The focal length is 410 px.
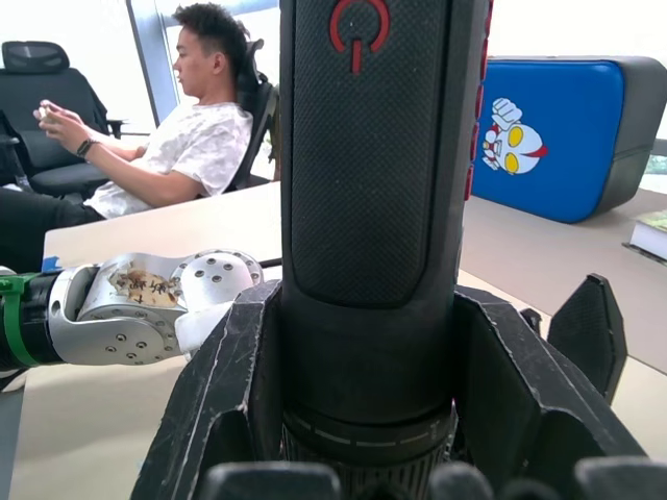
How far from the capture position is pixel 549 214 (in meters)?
0.54

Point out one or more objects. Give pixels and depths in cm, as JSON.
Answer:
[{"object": "seated person", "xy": [178, 135], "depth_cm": 124.0}]

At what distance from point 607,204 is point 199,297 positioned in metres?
0.51

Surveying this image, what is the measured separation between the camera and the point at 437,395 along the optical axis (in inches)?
3.13

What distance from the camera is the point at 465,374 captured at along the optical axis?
0.08 meters

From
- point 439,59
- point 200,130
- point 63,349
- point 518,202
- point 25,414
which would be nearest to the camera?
point 439,59

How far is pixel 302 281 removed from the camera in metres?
0.07

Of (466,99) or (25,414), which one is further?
(25,414)

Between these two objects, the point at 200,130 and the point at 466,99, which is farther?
the point at 200,130

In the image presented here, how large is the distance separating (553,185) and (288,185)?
54.1cm

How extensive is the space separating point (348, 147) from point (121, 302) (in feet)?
0.67

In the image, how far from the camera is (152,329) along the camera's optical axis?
0.747 ft

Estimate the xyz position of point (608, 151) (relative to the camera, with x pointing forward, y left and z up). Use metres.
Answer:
(0.462, -0.309, 0.108)

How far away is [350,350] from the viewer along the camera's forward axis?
7.2cm

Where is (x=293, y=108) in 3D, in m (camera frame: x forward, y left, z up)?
(0.065, 0.007, 0.022)

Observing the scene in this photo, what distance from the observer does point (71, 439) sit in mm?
273

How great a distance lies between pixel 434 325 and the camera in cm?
7.3

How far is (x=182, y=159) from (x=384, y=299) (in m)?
1.24
